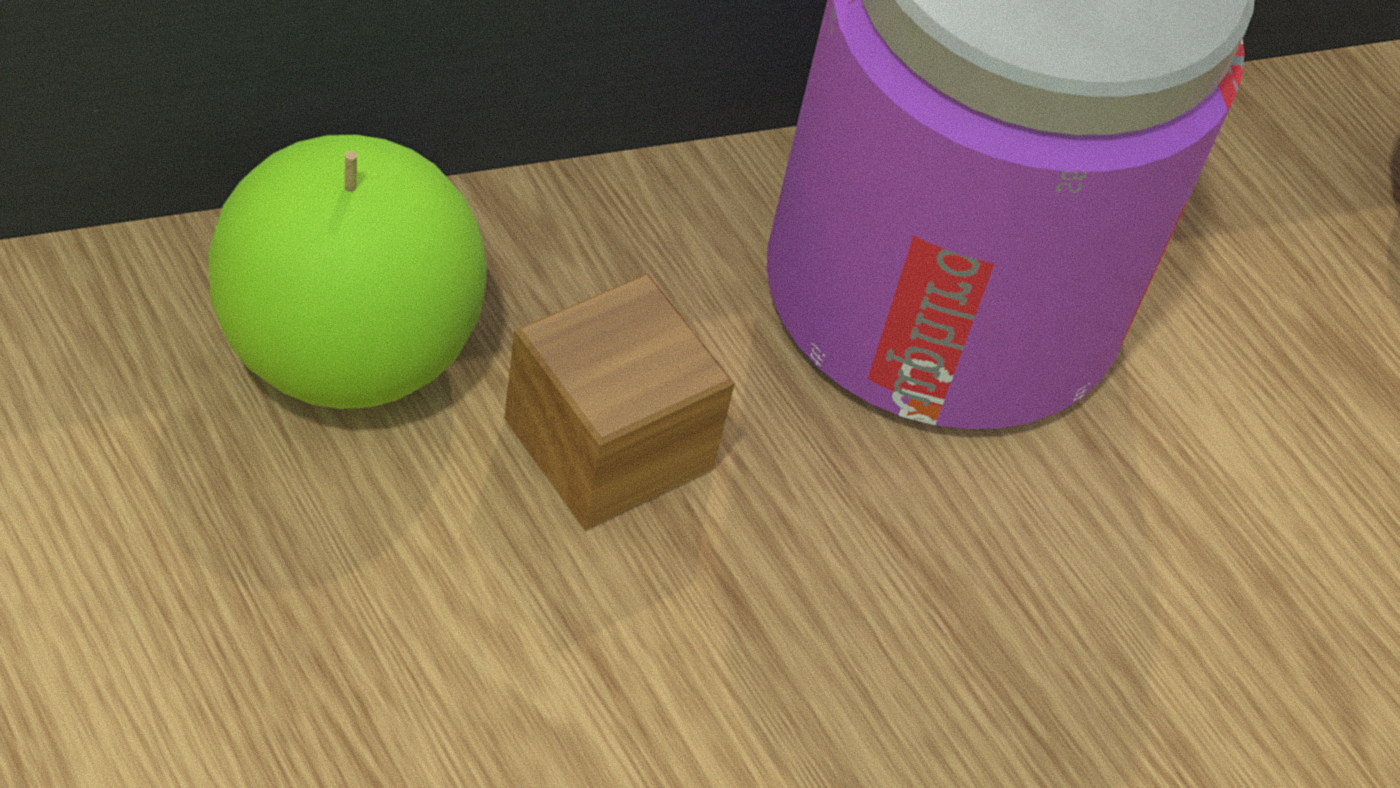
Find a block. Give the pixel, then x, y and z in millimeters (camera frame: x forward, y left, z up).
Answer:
[616, 400], at (494, 18, -1)

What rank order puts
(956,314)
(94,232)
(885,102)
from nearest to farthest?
(885,102), (956,314), (94,232)

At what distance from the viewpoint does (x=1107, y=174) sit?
1.542ft

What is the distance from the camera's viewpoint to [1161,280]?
1.909 ft

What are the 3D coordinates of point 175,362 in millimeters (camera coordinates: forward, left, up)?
(526, 118, 7)

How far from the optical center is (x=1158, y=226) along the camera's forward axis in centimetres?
49.9

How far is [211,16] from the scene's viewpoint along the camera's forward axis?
1.655 ft

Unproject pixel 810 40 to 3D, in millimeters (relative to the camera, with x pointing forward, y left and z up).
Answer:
(571, -27, 87)

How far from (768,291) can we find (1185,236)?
0.366ft

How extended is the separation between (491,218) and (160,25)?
3.85 inches

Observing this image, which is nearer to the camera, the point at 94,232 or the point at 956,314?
the point at 956,314

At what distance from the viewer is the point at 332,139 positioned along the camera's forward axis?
0.504 metres

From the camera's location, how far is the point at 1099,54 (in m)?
0.460

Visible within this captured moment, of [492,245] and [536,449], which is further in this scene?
[492,245]

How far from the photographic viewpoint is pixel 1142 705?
1.663 feet

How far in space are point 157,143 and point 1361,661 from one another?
29.5 cm

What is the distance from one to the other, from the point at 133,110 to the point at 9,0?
0.145 feet

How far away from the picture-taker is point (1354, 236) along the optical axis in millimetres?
600
